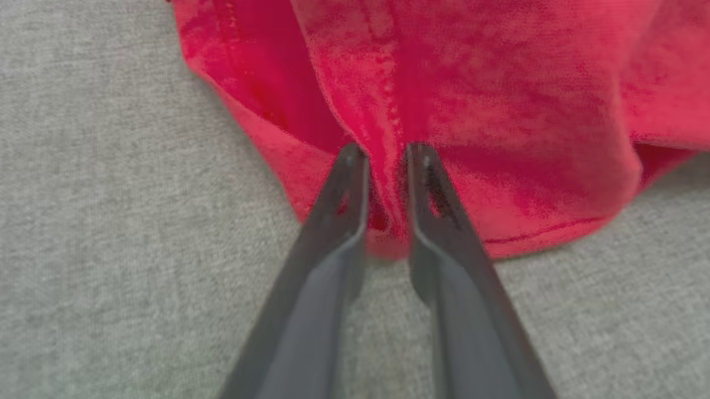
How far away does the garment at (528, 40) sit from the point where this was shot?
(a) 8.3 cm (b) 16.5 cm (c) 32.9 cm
(a) 8.3 cm
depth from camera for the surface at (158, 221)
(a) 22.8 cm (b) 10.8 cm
(b) 10.8 cm
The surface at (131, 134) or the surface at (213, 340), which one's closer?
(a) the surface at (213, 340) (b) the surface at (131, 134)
(a) the surface at (213, 340)
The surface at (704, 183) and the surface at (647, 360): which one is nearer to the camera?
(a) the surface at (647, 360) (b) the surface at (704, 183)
(a) the surface at (647, 360)
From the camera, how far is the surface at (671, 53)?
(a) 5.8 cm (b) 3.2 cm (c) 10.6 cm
(c) 10.6 cm
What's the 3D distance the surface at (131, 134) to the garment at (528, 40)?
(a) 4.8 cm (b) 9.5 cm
(b) 9.5 cm
